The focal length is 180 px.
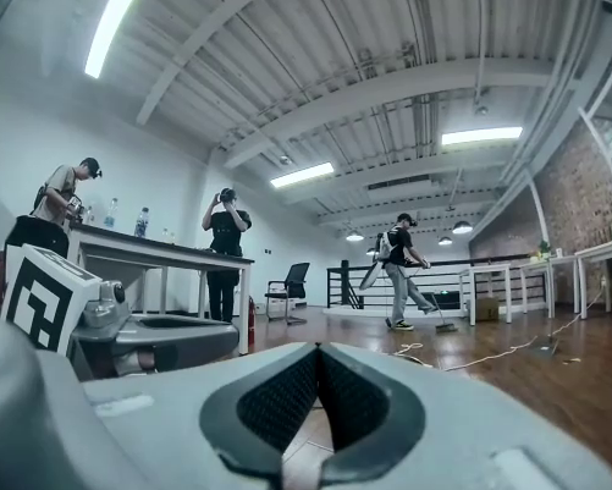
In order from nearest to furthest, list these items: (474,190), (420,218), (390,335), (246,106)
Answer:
(390,335)
(246,106)
(474,190)
(420,218)

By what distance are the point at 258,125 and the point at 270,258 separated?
8.918 feet

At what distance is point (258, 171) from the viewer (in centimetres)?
384.1

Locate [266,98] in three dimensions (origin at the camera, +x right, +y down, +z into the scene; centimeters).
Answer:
(-56.9, -202.8, 216.1)

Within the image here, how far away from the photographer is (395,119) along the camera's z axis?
7.565 feet

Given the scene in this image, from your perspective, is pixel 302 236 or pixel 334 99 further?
pixel 302 236

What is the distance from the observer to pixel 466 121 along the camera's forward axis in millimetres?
1970

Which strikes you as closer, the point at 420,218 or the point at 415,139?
the point at 415,139

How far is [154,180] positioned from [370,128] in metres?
3.415

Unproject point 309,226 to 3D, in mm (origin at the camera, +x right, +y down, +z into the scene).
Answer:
(109, -563, 5619)

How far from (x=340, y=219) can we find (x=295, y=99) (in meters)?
3.965

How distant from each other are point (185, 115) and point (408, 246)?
379.5 cm

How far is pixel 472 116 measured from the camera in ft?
6.050

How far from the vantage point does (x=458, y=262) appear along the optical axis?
2632mm

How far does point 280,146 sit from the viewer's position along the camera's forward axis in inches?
109.18

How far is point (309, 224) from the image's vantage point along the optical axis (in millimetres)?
5632

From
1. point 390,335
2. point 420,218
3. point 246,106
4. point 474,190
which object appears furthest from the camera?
point 420,218

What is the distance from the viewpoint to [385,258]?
2.204m

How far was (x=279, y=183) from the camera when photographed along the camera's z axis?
10.737 ft

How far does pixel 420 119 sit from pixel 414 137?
421 millimetres

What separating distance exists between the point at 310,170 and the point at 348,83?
1.376m

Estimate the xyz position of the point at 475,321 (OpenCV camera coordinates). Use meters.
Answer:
(2.331, 1.064, 1.829)
